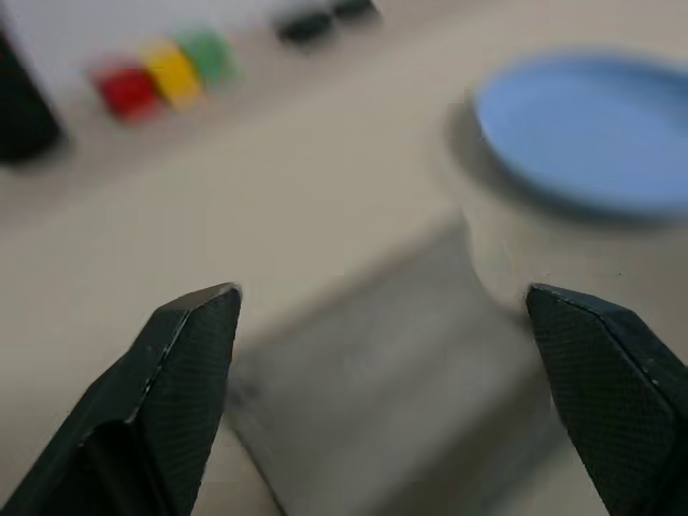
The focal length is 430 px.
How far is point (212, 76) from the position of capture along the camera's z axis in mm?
432

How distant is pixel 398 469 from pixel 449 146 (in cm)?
23.9

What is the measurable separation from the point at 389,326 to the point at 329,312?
0.035 metres

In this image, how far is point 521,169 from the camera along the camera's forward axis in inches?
10.69

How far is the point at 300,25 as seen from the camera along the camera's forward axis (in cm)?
48.0

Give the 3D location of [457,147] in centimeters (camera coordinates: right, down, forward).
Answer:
(8.7, -8.6, 32.7)

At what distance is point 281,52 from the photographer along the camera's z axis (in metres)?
0.498

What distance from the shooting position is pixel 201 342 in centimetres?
7.7

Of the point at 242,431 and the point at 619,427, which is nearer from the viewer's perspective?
the point at 619,427

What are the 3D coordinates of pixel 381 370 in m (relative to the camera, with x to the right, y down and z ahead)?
(0.019, 0.056, 0.214)

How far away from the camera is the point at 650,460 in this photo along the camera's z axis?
0.200 ft

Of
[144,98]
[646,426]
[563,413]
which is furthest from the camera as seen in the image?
[144,98]

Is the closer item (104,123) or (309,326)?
(309,326)

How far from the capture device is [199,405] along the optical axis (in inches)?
2.94

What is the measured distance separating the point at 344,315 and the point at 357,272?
0.102 ft

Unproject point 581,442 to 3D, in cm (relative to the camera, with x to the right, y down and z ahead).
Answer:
(4.5, 3.5, 7.9)

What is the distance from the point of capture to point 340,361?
21.9 cm

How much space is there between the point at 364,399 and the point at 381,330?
39 millimetres

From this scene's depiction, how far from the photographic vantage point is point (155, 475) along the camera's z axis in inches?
2.39

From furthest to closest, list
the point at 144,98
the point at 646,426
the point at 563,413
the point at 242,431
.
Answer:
the point at 144,98 → the point at 242,431 → the point at 563,413 → the point at 646,426

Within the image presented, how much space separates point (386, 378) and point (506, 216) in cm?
13.7

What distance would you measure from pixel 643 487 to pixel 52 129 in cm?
44.6
